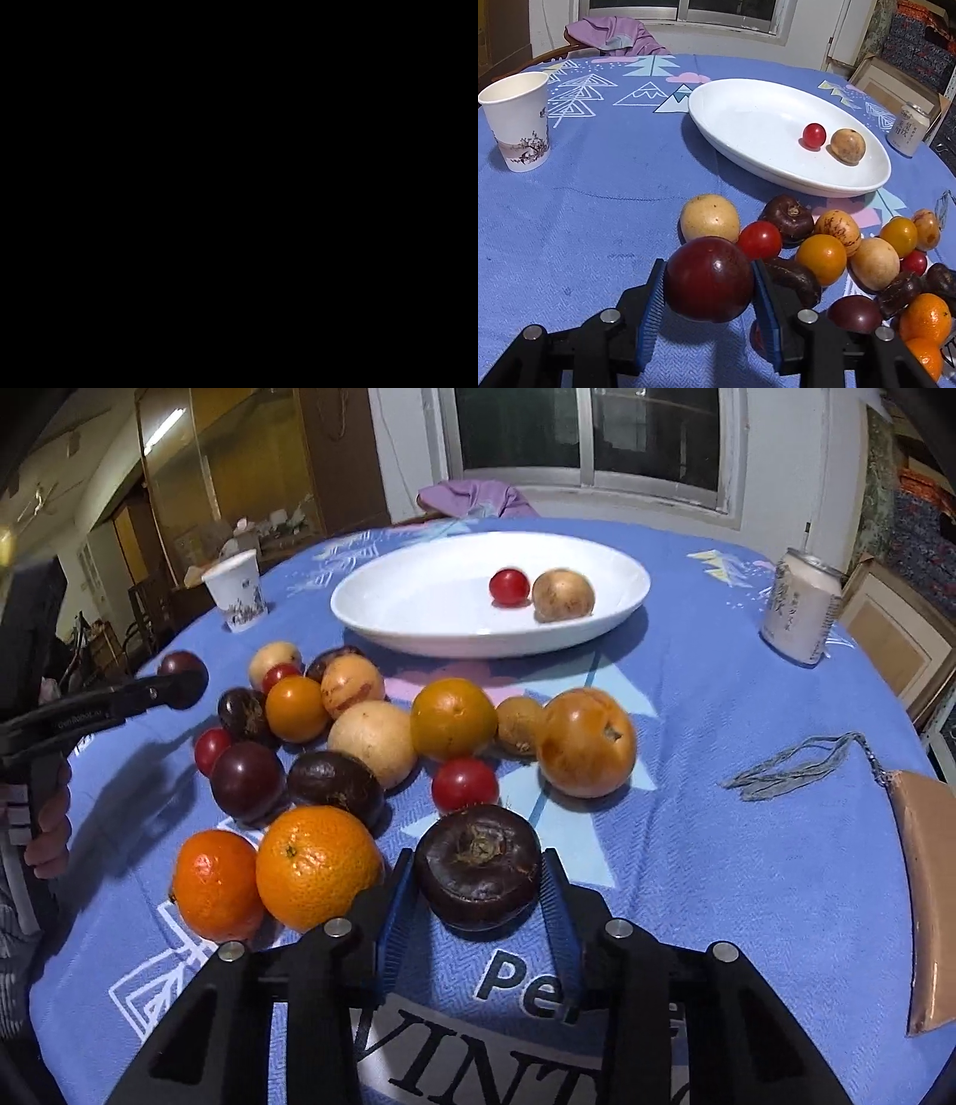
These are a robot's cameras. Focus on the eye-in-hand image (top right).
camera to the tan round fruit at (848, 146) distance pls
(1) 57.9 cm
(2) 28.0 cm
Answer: 2
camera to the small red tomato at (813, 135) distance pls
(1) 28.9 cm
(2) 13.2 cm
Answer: 1
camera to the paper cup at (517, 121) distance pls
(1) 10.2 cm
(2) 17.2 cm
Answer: 2
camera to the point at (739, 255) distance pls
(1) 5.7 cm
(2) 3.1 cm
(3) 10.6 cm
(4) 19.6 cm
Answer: 3
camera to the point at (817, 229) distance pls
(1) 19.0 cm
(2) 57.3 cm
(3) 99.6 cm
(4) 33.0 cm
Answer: 1
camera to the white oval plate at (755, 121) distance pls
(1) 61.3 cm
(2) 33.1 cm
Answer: 2
